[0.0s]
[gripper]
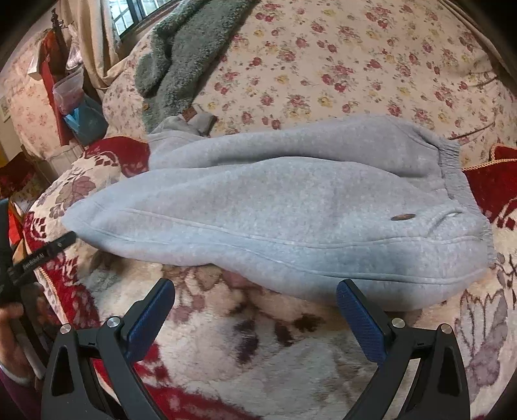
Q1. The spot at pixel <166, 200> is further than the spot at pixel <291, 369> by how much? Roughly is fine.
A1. 121 millimetres

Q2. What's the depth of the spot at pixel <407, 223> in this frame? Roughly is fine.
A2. 150 millimetres

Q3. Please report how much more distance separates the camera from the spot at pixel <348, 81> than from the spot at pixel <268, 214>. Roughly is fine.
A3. 60 millimetres

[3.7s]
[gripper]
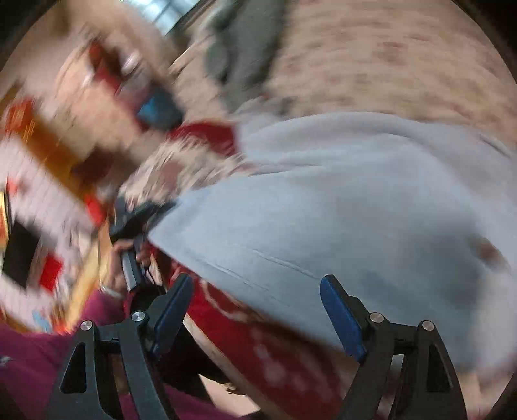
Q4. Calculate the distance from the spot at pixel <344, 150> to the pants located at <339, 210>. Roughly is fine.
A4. 93 millimetres

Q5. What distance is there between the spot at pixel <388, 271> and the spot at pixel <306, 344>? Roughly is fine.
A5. 111 millimetres

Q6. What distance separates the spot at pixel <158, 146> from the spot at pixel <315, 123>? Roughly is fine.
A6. 1434 millimetres

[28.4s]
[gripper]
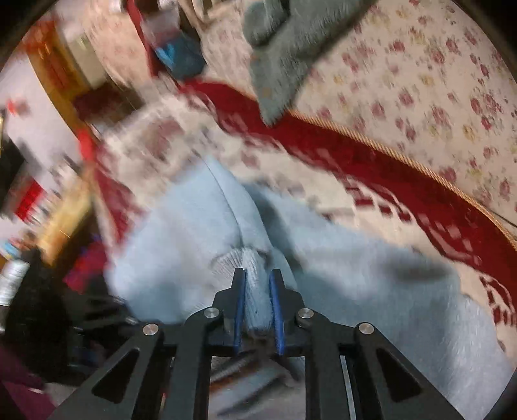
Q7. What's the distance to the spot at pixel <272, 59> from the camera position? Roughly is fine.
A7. 335 millimetres

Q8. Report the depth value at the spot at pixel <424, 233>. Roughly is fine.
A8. 186 millimetres

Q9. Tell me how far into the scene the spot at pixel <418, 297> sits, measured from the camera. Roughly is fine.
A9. 113 millimetres

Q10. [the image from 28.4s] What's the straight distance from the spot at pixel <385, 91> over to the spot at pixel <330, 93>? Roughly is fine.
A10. 112 millimetres

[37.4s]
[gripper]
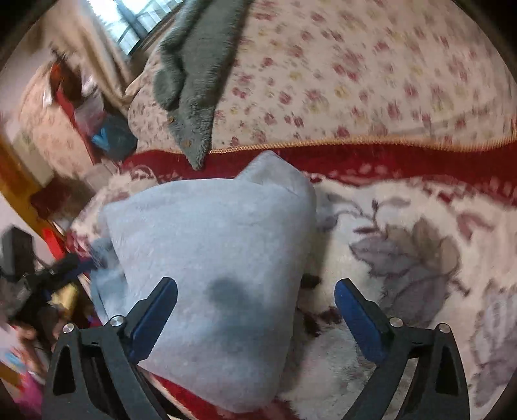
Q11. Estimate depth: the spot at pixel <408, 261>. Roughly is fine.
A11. 151 millimetres

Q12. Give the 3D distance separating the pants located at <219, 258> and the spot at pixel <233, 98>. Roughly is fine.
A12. 439 millimetres

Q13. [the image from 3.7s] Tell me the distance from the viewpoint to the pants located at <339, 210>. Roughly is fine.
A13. 231 millimetres

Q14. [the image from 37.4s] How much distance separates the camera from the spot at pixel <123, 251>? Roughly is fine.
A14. 177 millimetres

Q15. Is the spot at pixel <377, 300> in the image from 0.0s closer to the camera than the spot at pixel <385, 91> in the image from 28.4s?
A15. yes

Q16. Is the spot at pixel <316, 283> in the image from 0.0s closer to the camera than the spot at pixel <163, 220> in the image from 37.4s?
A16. yes

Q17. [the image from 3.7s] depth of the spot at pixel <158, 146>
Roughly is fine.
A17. 1358 millimetres

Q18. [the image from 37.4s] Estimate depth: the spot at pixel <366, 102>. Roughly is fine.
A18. 273 millimetres

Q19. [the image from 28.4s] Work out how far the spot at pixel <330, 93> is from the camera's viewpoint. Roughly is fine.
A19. 305 millimetres

